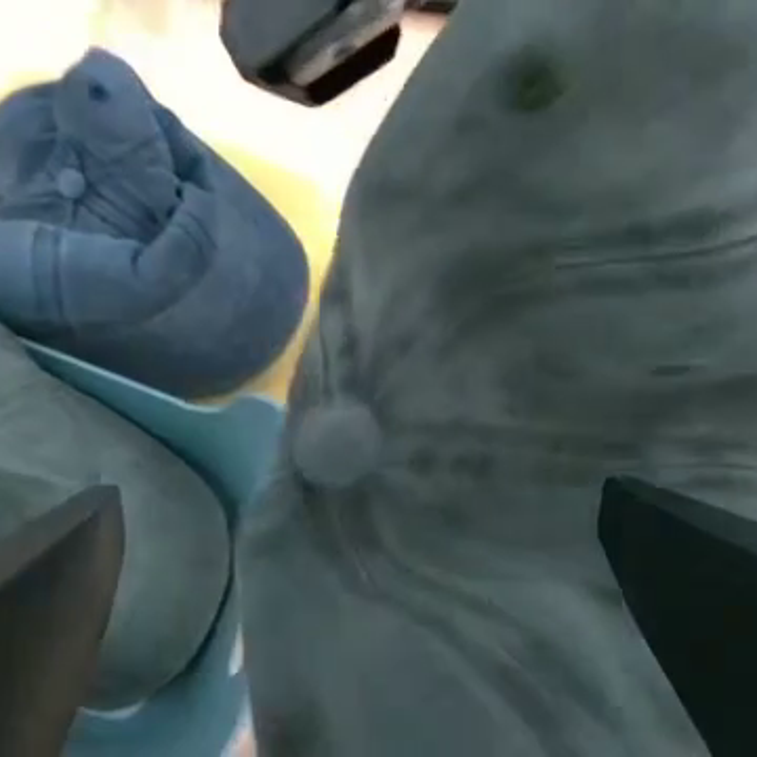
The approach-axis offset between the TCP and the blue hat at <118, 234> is 272 millimetres.
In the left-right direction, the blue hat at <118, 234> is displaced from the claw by 103 millimetres left.
